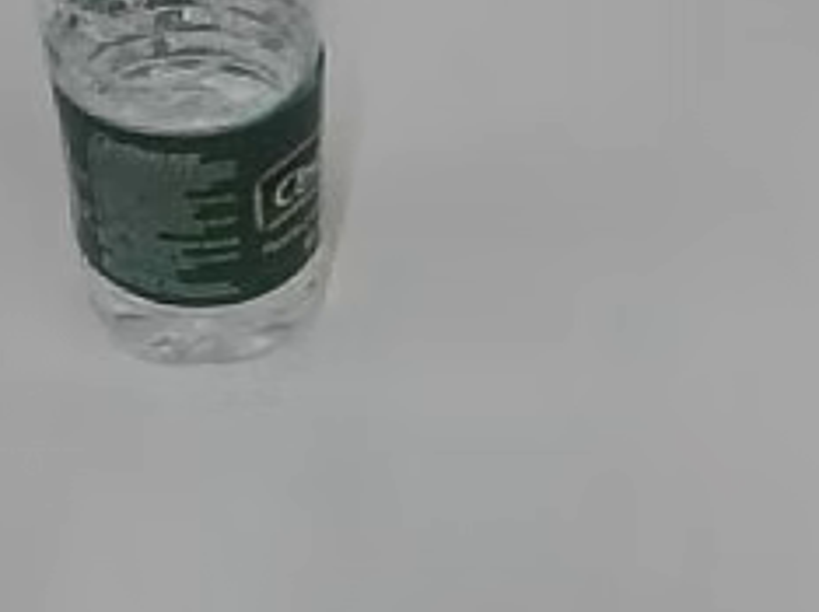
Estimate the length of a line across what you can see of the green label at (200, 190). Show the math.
Physical size ≈ 5.5 cm
Edges: (73, 202), (321, 179)
Size in pixels = sqrt((321 - 73)^2 + (202 - 179)^2) = 249 px
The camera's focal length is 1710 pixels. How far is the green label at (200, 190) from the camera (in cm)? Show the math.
Depth = focal length * physical size / size in pixels = 1710 * 5.5 / 249 = 37.8 cm
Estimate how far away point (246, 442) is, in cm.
40.9
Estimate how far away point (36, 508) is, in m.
0.392
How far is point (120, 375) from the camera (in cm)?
41.8
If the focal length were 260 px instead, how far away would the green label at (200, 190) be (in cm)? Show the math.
Depth = focal length * physical size / size in pixels = 260 * 5.5 / 249 = 5.7 cm
